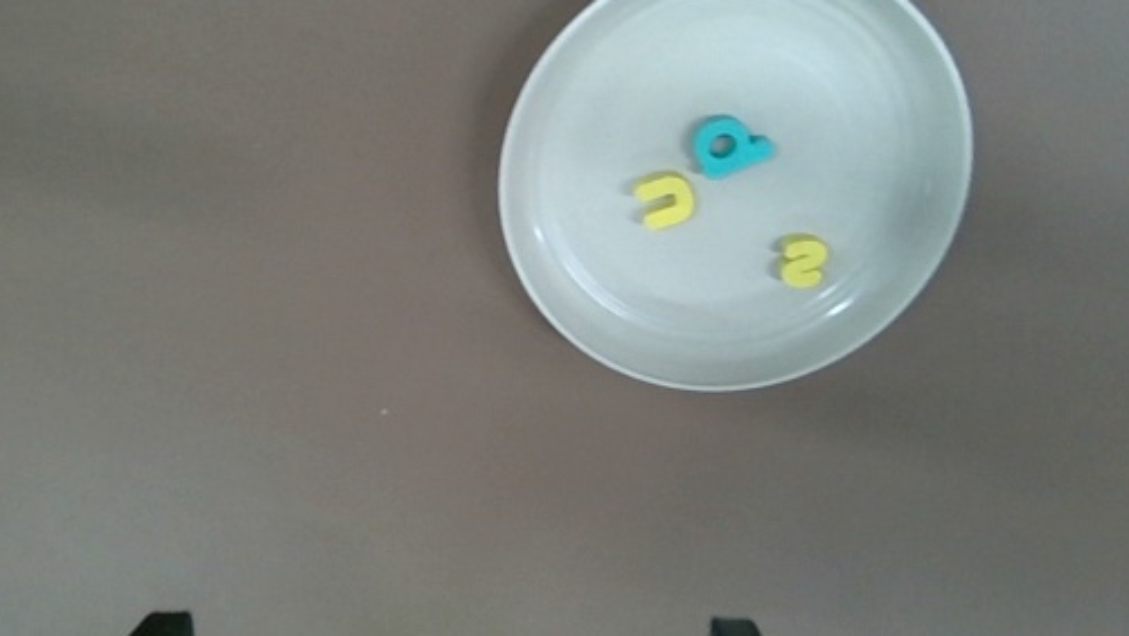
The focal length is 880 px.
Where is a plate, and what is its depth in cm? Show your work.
Location: (765, 91)
Opposite edges: (501, 168), (970, 168)
Size in pixels = 970 - 501 = 469 px
Real size ≈ 19.6 cm
Distance = focal length · real size / size in pixels = 880 · 19.6 / 469 = 36.8 cm
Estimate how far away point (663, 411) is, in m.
0.456
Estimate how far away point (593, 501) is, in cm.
48.6
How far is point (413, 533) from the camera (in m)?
0.503
